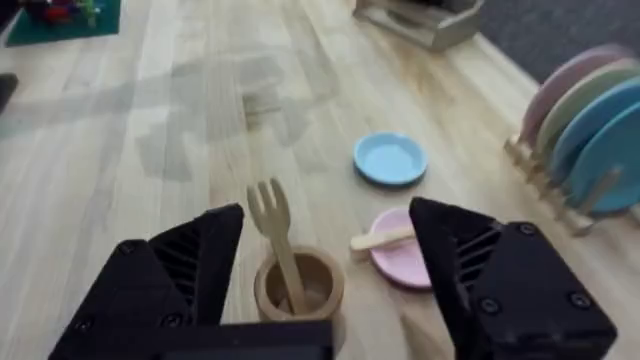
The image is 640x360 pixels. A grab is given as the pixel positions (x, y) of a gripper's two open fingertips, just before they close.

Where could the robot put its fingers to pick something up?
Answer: [[348, 153], [430, 170]]

